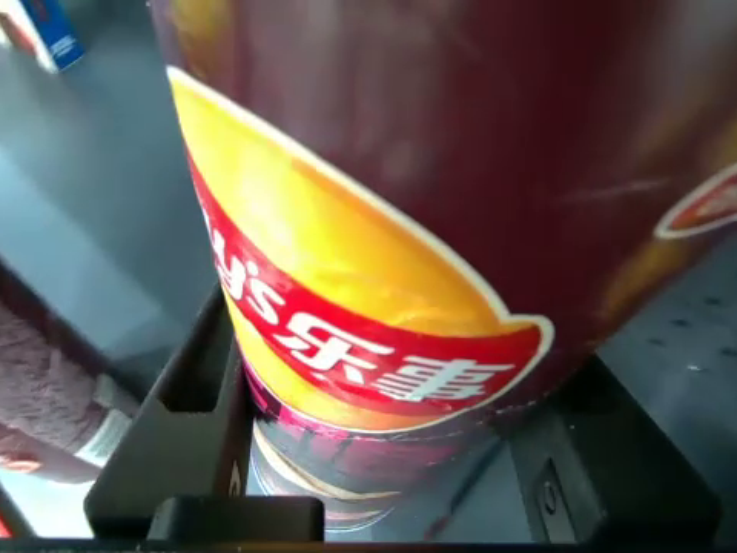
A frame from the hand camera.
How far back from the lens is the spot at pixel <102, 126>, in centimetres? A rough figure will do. 42 centimetres
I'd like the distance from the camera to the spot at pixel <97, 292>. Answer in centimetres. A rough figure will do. 32 centimetres
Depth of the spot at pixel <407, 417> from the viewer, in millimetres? 79 millimetres
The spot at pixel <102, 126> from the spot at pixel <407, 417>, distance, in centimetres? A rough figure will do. 44 centimetres
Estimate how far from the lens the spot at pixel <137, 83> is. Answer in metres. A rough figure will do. 0.45 metres
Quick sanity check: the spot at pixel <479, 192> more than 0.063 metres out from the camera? No
